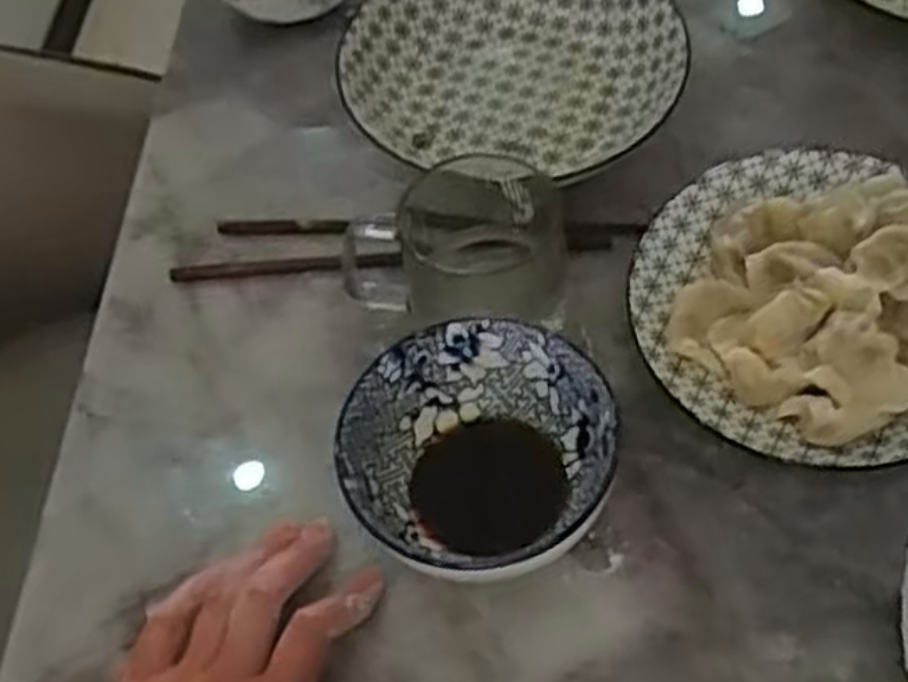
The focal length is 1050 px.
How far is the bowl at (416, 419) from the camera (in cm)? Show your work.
Endpoints: (332, 449), (617, 449)
True size ≈ 13.5 cm
Size in pixels = 617 - 332 = 285 px
Depth = focal length * true size / size in pixels = 1050 * 13.5 / 285 = 49.7 cm
